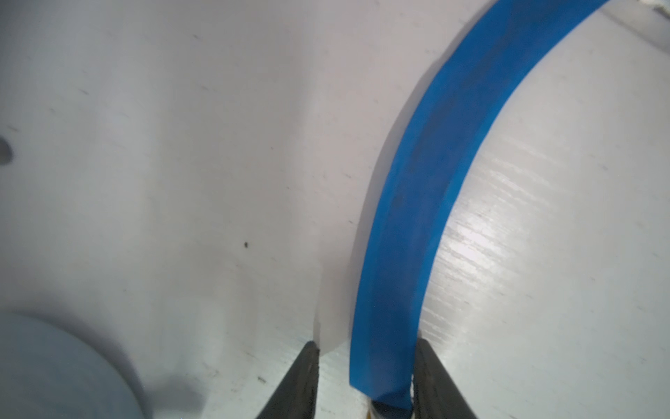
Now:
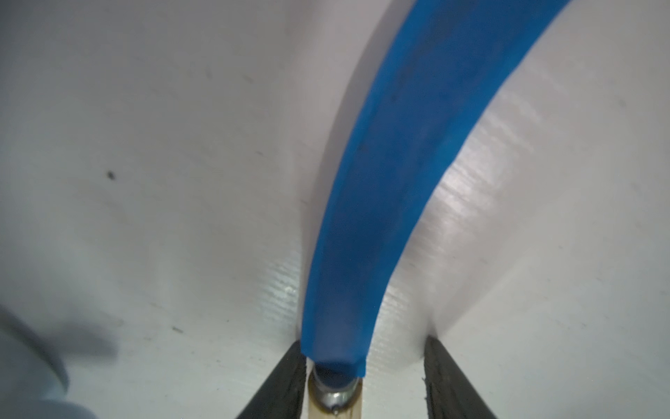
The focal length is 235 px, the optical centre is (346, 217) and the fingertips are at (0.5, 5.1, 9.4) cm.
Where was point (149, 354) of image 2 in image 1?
[231, 409]
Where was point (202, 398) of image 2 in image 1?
out of view
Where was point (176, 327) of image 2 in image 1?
[261, 376]
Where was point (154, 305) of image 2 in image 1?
[247, 354]
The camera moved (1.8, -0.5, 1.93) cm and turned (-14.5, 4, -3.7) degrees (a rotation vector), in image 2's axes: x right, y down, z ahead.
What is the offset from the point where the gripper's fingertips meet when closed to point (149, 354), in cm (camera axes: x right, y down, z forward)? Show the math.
In image 1: (231, 409)
Lens distortion: small
Corrected for the turn = (231, 409) rotated by (14.5, -4, 3.7) degrees = (220, 323)
Parallax in x = 220 - 149 = 71 px
Pixels from centre = 220 - 346 = -126 px
Depth = (focal length × move right - pixels from centre × move ahead) / parallax = (235 × 1.8 - (-126) × 1.93) / 71 = (423 - (-243.18)) / 71 = 666.18 / 71 = 9.4 cm
Right of the camera ≈ -7.9 cm
Down from the camera ≈ 5.1 cm
From the fingertips = (right, down, depth) - fingertips = (-7.9, 5.1, 9.4) - (0.5, 5.1, 9.4) = (-8.4, 0.0, 0.0) cm
Between the fingers? no
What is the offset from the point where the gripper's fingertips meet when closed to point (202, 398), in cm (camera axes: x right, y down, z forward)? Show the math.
In image 1: out of view, so can't triangulate
Estimated depth ≈ 10.7 cm
Right of the camera ≈ -6.6 cm
Down from the camera ≈ 7.7 cm
From the fingertips = (right, down, depth) - fingertips = (-6.6, 7.7, 10.7) - (0.5, 5.1, 9.4) = (-7.1, 2.6, 1.3) cm
Between the fingers? no
